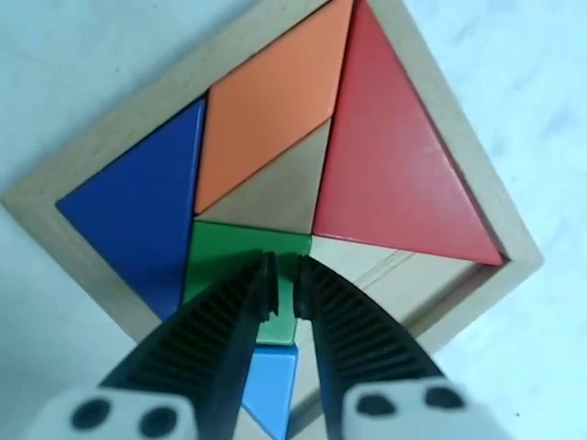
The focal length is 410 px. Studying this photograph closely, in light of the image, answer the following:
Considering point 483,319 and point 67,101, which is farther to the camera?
point 483,319

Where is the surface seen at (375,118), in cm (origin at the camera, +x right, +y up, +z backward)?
(2.2, 3.0, -12.4)

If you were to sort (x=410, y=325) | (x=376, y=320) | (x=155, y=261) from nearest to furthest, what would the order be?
(x=376, y=320)
(x=155, y=261)
(x=410, y=325)

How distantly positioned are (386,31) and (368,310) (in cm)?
8.0

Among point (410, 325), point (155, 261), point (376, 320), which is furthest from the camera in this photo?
point (410, 325)

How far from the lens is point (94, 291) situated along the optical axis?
0.12 meters

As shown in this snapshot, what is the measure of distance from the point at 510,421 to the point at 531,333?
0.04 metres

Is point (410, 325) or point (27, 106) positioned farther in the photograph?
point (410, 325)

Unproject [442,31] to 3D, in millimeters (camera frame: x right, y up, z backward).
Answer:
(45, 61, -134)

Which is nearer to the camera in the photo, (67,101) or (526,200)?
(67,101)

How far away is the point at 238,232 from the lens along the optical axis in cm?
12.0

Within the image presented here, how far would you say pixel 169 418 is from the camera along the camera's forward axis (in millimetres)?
71

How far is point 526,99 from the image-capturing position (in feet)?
0.47

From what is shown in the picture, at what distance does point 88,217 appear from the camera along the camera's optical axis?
112 millimetres

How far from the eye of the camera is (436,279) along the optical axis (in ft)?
0.48

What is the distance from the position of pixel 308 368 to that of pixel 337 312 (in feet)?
0.16

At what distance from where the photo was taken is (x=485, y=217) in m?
0.14

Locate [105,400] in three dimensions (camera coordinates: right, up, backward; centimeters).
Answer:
(-3.5, -3.2, -7.3)

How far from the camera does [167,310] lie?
0.12 m

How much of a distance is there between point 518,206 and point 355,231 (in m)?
0.07

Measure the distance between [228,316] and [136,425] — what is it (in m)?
0.04

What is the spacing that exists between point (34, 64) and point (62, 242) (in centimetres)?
4.9

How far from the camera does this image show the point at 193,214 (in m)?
0.12
